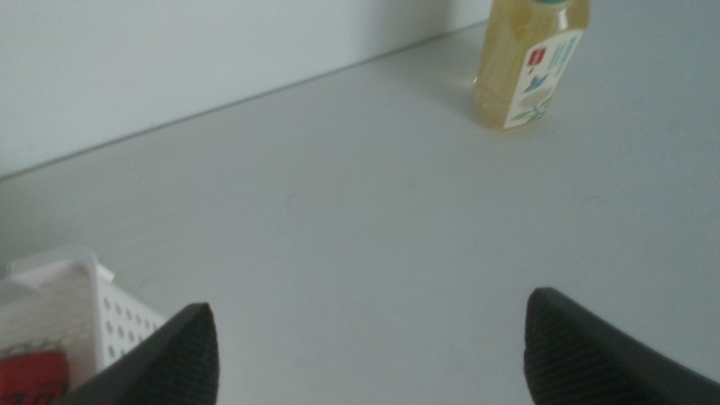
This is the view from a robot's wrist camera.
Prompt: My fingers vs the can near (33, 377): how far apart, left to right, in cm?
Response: 22.8 cm to the left.

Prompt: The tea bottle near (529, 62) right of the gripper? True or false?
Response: true

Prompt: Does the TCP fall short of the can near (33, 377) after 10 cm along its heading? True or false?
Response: true

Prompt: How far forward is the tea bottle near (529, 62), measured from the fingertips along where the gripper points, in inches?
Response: Around 11.2 in to go.

